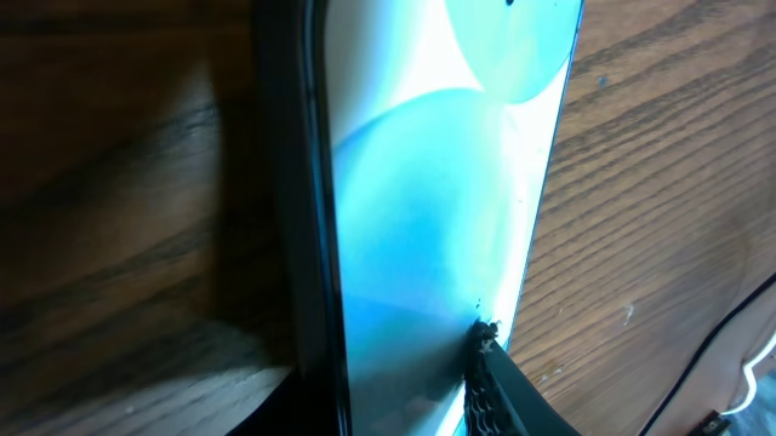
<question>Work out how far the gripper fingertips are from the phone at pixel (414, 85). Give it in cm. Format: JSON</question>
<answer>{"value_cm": 6.5}</answer>
